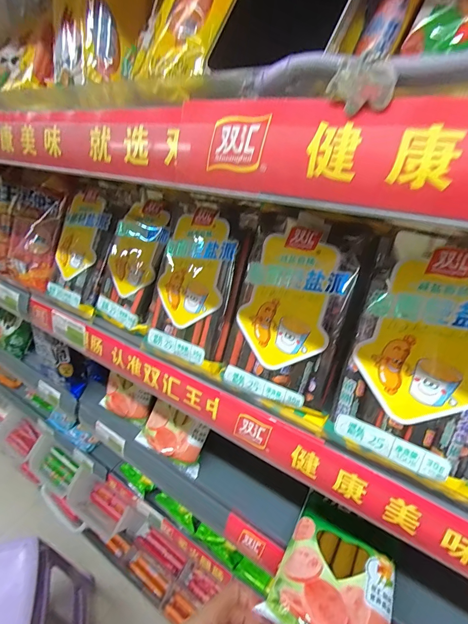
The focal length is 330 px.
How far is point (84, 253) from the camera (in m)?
0.448
